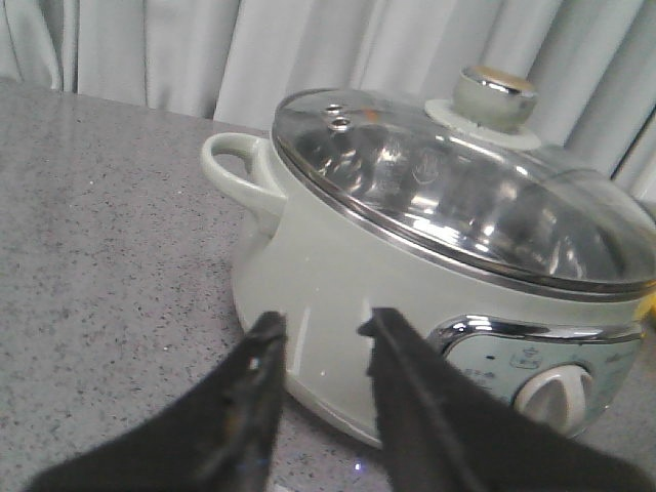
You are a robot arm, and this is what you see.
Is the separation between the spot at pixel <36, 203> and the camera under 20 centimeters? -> No
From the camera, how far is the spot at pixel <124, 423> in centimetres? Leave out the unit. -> 27.1
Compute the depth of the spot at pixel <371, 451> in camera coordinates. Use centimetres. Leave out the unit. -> 29.7
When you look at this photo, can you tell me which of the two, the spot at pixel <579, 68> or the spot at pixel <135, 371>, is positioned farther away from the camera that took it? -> spot at pixel <579, 68>
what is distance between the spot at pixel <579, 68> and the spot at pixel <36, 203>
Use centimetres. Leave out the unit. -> 68.4
